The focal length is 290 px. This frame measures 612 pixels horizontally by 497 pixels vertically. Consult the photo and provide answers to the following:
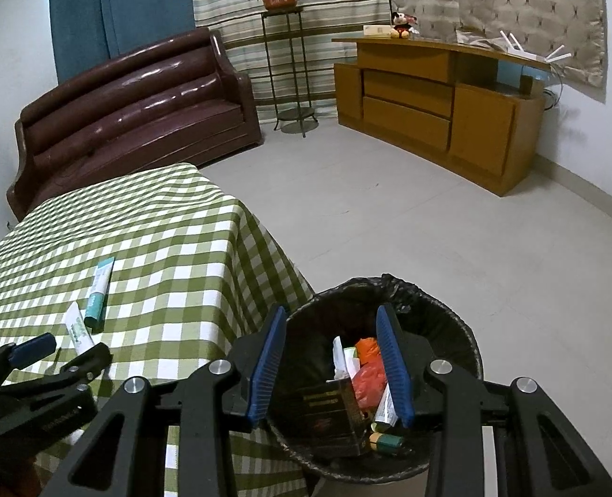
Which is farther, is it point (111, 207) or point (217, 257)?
point (111, 207)

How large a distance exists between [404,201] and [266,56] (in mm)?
1459

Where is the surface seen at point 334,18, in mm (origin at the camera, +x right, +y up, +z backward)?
(164, 1640, -1610)

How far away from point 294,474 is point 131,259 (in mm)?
303

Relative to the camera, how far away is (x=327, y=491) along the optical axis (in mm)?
453

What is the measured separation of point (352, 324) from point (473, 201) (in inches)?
42.68

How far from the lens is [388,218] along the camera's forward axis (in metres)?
1.13

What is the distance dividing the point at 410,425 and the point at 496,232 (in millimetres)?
1158

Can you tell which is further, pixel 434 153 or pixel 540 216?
pixel 434 153

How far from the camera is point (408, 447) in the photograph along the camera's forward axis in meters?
0.23

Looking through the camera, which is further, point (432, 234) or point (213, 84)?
point (213, 84)

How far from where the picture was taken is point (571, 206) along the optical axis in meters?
1.00

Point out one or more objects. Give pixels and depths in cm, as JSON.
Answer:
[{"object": "brown leather sofa", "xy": [133, 110], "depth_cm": 160.8}, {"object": "black-lined trash bin", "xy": [467, 346], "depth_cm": 24.2}, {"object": "wooden cabinet", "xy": [436, 100], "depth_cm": 115.4}]

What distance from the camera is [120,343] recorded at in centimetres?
17.0

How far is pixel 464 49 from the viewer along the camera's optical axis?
829 mm

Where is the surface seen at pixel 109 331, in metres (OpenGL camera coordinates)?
(-0.152, -0.064, -0.180)

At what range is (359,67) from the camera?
1462mm

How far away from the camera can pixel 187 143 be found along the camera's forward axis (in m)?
1.58
